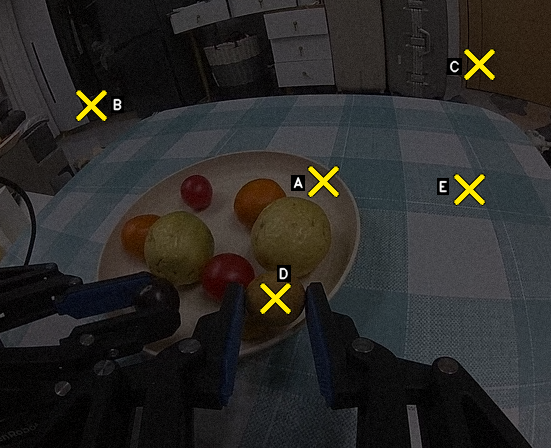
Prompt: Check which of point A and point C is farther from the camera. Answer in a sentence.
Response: Point C is more distant.

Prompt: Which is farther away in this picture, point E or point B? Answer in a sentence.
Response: I'd go with point B.

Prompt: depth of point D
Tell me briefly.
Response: About 0.120 meters.

